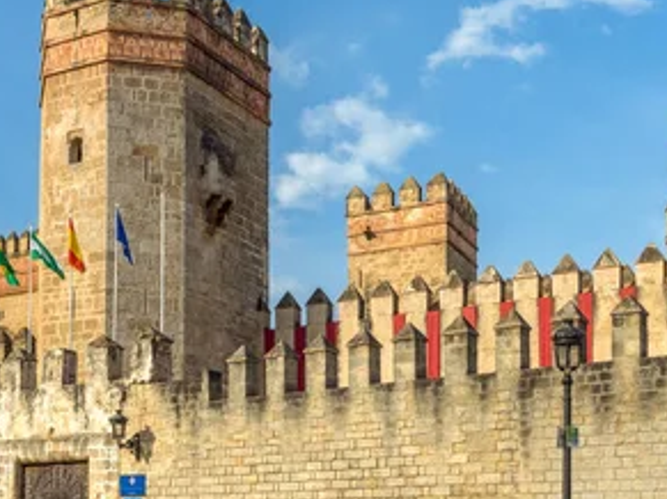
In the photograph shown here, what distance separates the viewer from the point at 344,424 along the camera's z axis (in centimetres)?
1771

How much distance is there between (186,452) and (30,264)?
1156 centimetres

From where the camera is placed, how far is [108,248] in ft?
79.7

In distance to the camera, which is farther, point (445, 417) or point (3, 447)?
point (3, 447)

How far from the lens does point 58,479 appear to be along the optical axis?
20463 millimetres

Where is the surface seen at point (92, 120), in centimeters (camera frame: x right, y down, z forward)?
(-438, -236, 2471)

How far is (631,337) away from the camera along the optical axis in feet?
51.6

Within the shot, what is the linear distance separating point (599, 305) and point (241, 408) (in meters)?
7.20

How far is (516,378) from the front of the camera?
16.4 metres

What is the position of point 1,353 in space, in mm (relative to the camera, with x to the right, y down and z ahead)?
(-7175, 2252, 29153)

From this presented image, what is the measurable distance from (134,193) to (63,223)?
1491mm

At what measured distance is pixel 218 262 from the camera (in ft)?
85.4

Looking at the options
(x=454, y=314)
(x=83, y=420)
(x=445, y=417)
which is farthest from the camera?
(x=454, y=314)

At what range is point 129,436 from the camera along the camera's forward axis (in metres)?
19.7

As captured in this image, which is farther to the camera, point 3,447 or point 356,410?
point 3,447

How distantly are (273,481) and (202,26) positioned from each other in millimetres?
10926

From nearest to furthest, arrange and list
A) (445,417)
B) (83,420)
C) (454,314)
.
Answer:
(445,417) → (83,420) → (454,314)

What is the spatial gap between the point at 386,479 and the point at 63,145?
10.8 m

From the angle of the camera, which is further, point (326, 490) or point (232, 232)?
point (232, 232)

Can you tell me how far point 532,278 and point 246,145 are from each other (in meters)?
6.82

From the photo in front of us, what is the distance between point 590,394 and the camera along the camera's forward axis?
52.5 ft

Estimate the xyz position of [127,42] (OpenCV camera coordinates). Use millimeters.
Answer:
(-3778, -3801, 24899)

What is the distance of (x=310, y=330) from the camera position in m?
25.0
